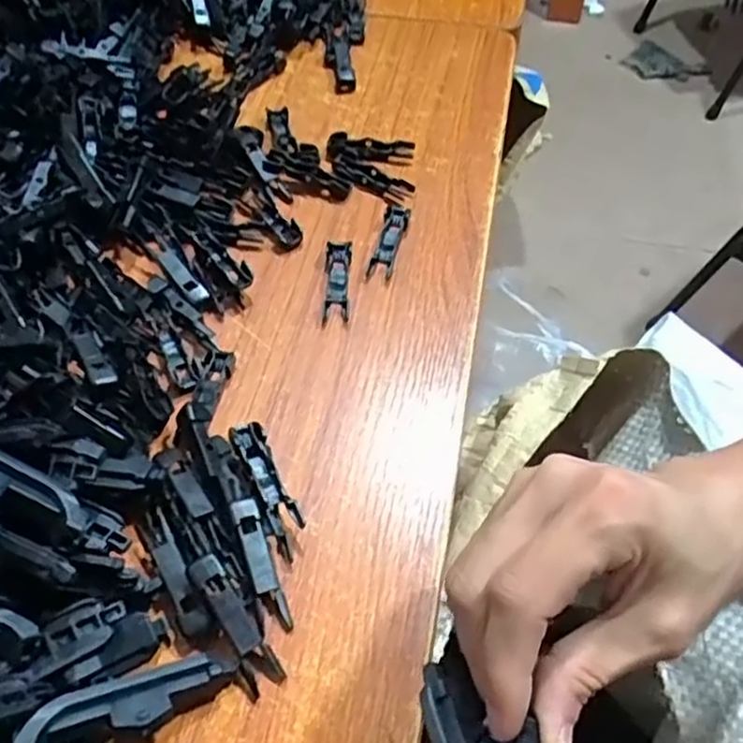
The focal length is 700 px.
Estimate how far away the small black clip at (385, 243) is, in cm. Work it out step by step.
Endpoints: (391, 205), (367, 279)
Physical size ≈ 4.4 cm
Apparent size = √((391 - 367)² + (279 - 205)²) = 78 px
Depth = focal length × physical size / apparent size = 700 × 4.4 / 78 = 39.5 cm
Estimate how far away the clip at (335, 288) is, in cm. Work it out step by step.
Endpoints: (328, 242), (324, 324)
Physical size ≈ 4.5 cm
Apparent size = √((328 - 324)² + (324 - 242)²) = 82 px
Depth = focal length × physical size / apparent size = 700 × 4.5 / 82 = 38.4 cm
